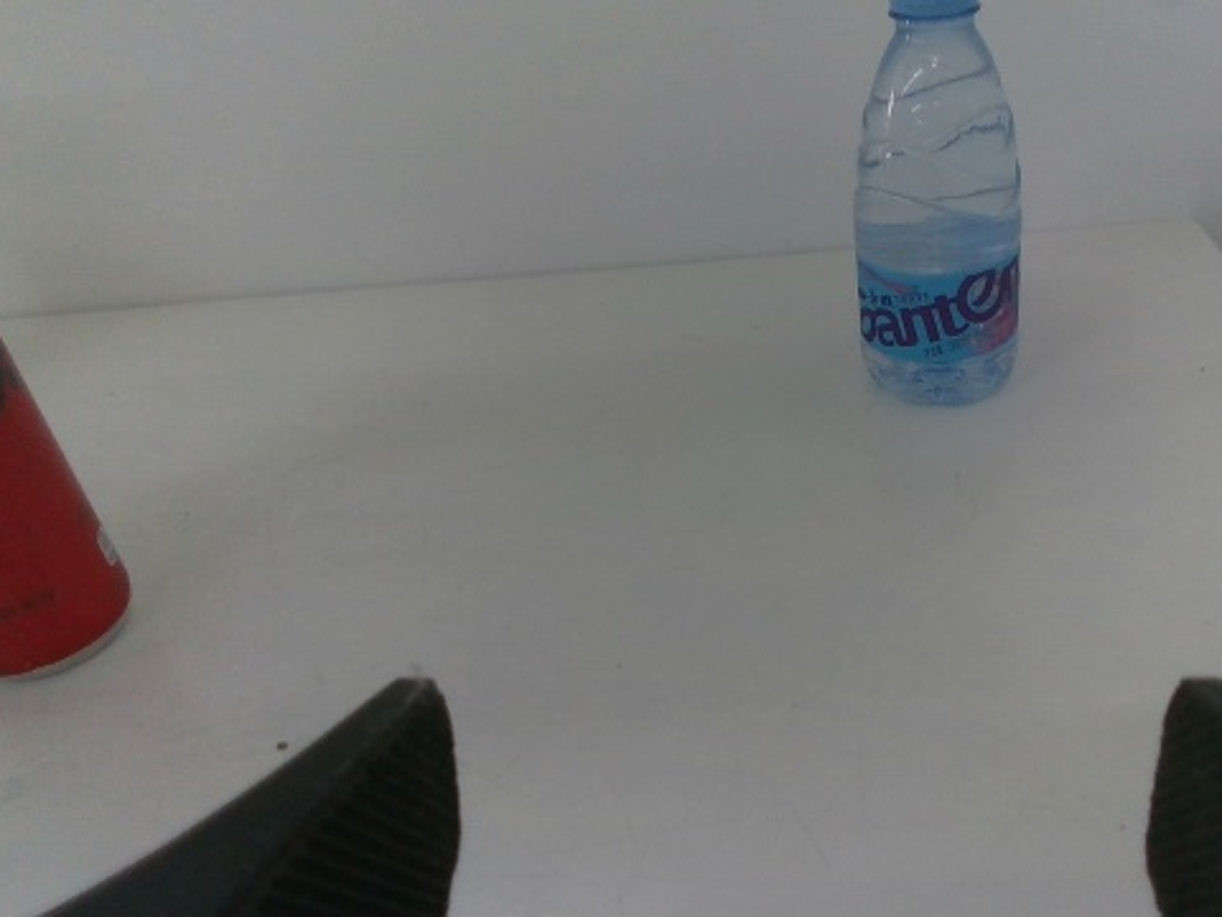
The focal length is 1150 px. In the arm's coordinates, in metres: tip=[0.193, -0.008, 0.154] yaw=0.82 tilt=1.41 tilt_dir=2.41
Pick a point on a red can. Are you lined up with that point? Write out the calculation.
Red can: pixel (6, 485)
Spot straight below the gripper: below the image
Offset right in the image ≈ -0.240 m
Offset up in the image ≈ 0.213 m
Image right, in the arm's axes = (cos(yaw), sin(yaw)) = (cos(0.82), sin(0.82)) = (0.682, 0.731)
Image up, in the arm's axes = (-sin(yaw), cos(yaw)) = (-0.731, 0.682)
Move = offset right × image right + offset up × image up = -0.240 × (0.682, 0.731) + 0.213 × (-0.731, 0.682) = (-0.319, -0.030) m
New position = tip + move = (0.193, -0.008) + (-0.319, -0.030) = (-0.126, -0.038) m
Length of the move = √((-0.319)² + (-0.030)²) = 0.320 m
Lined up (within 0.02 m)? 0.320 ≥ 0.02, so no
